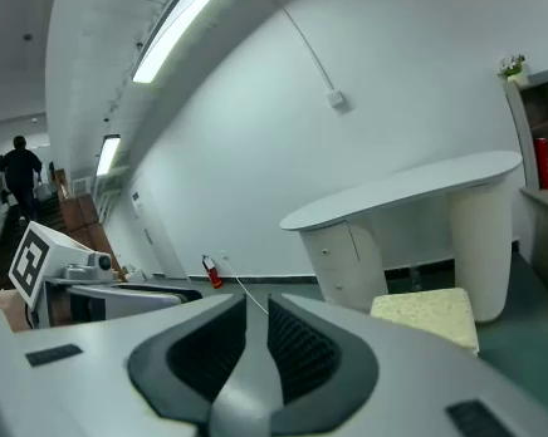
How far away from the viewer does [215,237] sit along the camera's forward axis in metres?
2.172

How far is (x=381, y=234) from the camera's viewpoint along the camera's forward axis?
1253 mm

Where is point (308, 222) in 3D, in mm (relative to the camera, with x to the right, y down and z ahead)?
(164, 21, 901)

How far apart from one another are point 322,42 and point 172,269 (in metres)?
3.632

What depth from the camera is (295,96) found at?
1220mm

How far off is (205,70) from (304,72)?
1.045 metres

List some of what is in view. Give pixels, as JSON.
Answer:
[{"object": "stool", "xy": [426, 314]}]

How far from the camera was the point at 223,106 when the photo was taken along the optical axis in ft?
5.025

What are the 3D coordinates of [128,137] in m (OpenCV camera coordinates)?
(-2.286, -1.271, 2.343)

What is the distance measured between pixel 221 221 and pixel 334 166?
131.3 centimetres

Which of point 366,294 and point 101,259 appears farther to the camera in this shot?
point 366,294

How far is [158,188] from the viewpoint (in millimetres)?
2482

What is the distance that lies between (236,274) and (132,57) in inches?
102.72

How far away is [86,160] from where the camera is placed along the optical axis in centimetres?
213.4

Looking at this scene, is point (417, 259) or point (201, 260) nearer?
point (417, 259)

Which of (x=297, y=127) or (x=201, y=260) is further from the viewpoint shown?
(x=201, y=260)

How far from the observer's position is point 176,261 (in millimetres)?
2864

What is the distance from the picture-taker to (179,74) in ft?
5.378
